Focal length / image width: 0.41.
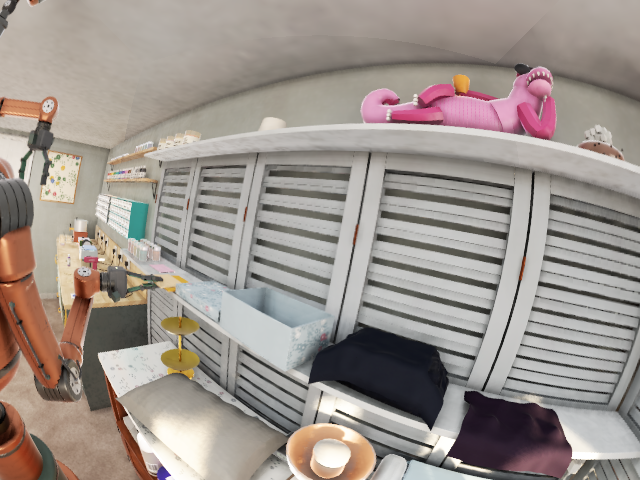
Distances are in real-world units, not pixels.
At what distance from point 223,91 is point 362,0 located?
810 millimetres

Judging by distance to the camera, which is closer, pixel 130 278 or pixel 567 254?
pixel 567 254

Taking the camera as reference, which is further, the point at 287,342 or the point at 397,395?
the point at 287,342

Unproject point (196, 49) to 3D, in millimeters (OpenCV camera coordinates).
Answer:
(-427, -659, 660)

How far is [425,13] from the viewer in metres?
0.40

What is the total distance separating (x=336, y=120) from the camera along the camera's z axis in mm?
747

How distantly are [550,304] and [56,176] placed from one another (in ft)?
13.18

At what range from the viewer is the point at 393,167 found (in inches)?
23.26

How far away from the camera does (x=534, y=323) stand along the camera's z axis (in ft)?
1.35

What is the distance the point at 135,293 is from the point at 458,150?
1876mm

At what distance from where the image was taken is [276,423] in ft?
2.68

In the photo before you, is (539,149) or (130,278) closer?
(539,149)

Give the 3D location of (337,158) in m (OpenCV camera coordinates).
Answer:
(0.047, -0.218, 0.671)

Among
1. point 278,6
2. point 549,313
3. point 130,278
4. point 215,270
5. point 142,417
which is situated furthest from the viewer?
point 130,278

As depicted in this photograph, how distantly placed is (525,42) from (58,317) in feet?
12.72

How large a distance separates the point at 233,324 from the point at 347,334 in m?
0.28

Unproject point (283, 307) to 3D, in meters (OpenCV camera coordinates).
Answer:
(-0.098, 0.181, 0.676)

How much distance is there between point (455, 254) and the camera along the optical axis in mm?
561

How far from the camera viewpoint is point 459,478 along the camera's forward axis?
38.7cm

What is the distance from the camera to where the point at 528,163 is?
400mm

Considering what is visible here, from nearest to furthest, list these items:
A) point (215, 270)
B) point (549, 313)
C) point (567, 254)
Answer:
point (567, 254)
point (549, 313)
point (215, 270)

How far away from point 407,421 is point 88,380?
1.82 meters

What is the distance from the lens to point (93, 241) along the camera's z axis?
2369 mm
